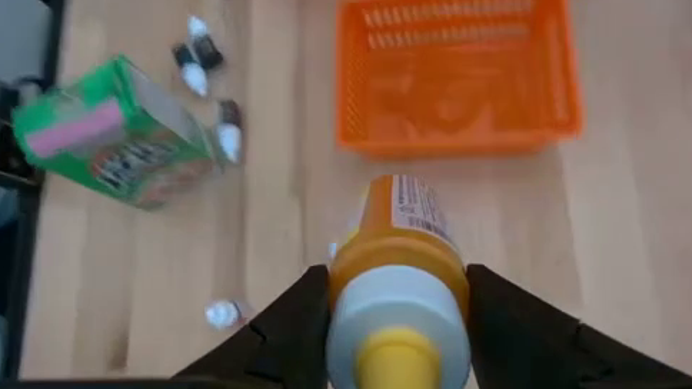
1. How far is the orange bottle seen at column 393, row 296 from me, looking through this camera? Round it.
Roughly 3 in
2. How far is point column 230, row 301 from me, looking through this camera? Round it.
Roughly 14 in
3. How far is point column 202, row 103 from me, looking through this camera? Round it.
Roughly 15 in
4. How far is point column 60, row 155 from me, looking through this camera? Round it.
Roughly 11 in
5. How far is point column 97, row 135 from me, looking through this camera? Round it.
Roughly 10 in
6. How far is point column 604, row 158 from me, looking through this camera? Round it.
Roughly 13 in
